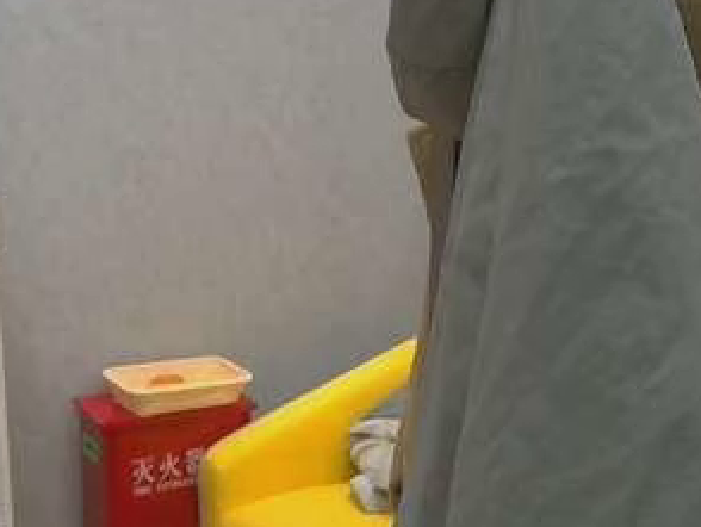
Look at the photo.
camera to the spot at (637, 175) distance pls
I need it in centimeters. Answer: 33.7 cm
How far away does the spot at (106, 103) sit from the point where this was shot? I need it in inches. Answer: 80.3 in
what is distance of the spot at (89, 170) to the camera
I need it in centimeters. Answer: 203.0 cm
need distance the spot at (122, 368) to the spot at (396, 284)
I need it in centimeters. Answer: 77.0 cm
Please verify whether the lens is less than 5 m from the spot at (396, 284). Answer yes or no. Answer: yes
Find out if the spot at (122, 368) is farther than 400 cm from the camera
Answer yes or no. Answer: no
